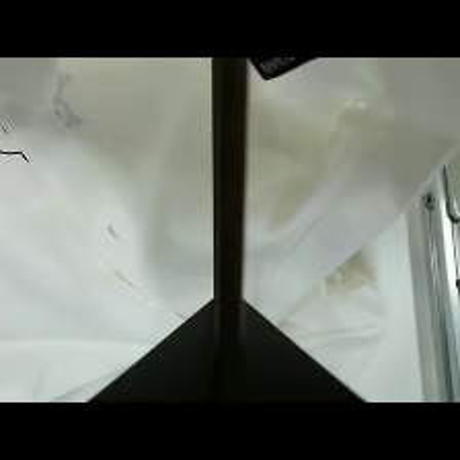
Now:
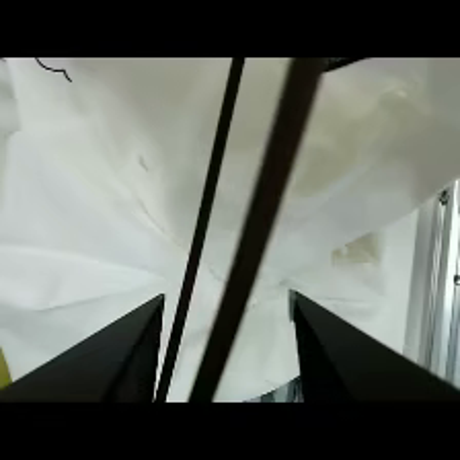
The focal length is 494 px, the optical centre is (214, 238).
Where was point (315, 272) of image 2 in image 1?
[311, 306]
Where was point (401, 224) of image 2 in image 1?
[391, 237]
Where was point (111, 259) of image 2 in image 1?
[98, 336]
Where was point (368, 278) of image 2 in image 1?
[368, 301]
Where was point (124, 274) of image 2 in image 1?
[113, 348]
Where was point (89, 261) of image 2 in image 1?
[75, 343]
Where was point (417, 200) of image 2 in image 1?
[402, 209]
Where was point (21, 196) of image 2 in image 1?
out of view
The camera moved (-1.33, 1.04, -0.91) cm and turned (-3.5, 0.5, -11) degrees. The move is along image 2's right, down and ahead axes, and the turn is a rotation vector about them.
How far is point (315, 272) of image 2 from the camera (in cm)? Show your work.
In image 1: (311, 306)
Lens distortion: small
Without the rotation = (311, 306) rotated by (3.5, -0.5, 11) degrees = (294, 292)
Parallax in x = 294 − 315 = -21 px
Pixels from centre = 294 − 214 = 80 px
Depth = (focal length × move right − pixels from centre × move ahead) ÷ parallax = (494 × (-1.33) − 80 × (-0.91)) ÷ (-21) = (-657.02 − (-72.8)) ÷ (-21) = -584.22 ÷ (-21) = 27.8 cm
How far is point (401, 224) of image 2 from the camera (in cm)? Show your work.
In image 1: (391, 237)
Lens distortion: small
Without the rotation = (391, 237) rotated by (3.5, -0.5, 11) degrees = (386, 240)
Parallax in y = 240 − 224 = 16 px
Pixels from centre = 240 − 238 = 2 px
Depth = (focal length × move down − pixels from centre × move ahead) ÷ parallax = (494 × 1.04 − 2 × (-0.91)) ÷ 16 = (513.76 − (-1.82)) ÷ 16 = 515.58 ÷ 16 = 32.2 cm
